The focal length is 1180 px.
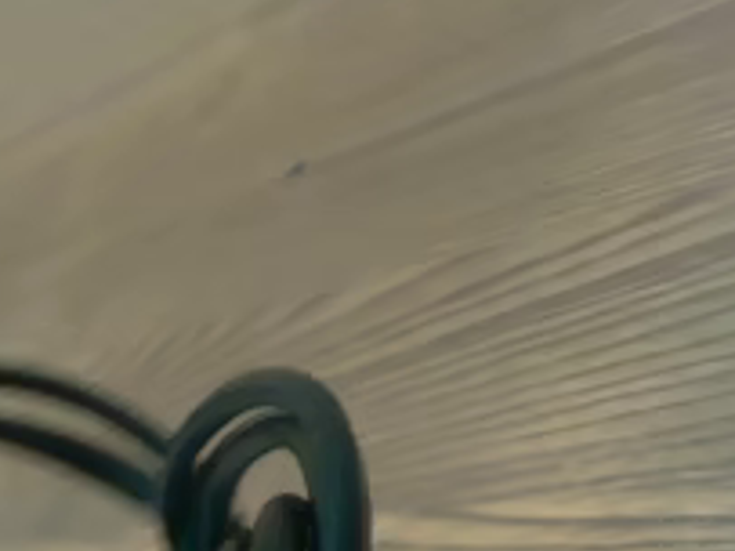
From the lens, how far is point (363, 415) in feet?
1.600

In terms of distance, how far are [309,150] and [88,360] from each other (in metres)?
0.177

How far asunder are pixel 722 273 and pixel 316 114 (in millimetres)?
304

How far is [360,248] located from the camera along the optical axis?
55.9 cm

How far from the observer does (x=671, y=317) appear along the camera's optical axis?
1.353 ft

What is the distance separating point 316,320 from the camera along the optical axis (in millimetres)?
549

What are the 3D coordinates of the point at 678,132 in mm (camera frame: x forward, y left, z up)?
(463, -118, 53)

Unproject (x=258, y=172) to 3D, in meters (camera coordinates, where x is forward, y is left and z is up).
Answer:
(0.667, 0.062, 0.056)

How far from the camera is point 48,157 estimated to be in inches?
35.71

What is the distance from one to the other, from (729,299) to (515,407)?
0.085 metres

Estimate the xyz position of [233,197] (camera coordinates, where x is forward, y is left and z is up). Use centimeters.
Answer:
(67.0, 7.7, 4.3)

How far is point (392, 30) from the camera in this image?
2.151 feet

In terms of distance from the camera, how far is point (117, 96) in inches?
34.33

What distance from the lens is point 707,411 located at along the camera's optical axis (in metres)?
0.379

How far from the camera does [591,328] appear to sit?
433 mm
